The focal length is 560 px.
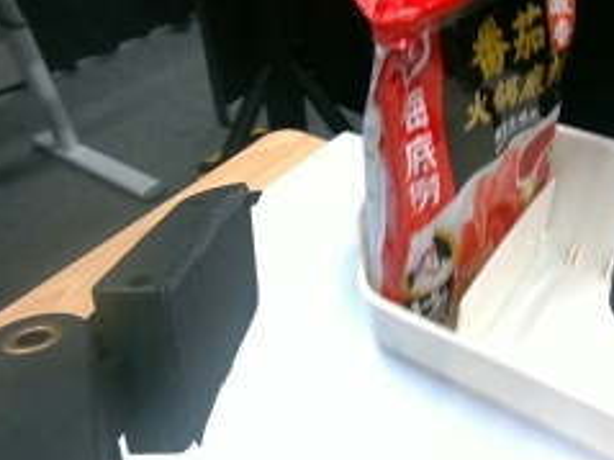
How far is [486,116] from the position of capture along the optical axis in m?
0.26

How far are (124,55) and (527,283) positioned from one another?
227.7cm

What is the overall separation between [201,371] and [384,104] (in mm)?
159

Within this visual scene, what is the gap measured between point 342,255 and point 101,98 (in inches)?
74.42

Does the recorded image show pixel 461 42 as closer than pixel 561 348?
Yes

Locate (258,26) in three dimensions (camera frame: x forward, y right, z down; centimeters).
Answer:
(137.1, -10.9, -48.1)

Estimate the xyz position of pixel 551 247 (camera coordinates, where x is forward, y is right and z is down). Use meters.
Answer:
(0.349, 0.162, 0.012)

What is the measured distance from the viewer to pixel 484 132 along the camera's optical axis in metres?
0.26

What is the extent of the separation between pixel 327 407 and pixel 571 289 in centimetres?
17.3

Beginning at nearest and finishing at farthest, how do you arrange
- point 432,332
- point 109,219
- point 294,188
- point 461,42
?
point 461,42 < point 432,332 < point 294,188 < point 109,219

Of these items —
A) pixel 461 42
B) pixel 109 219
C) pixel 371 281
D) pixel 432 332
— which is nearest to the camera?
pixel 461 42

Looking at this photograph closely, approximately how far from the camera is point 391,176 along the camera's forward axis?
0.795ft

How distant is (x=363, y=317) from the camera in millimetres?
343

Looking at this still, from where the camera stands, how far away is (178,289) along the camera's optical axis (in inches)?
3.11

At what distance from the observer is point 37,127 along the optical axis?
76.47 inches

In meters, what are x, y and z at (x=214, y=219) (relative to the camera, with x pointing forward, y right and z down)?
(0.095, -0.014, -0.002)

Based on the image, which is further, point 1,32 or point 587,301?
point 1,32

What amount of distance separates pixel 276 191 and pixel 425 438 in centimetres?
23.8

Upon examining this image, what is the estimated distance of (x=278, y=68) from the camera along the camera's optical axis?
1409 millimetres

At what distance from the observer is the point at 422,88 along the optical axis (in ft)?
0.76

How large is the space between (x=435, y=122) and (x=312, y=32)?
116.1cm

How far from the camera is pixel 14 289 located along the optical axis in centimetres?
138.4
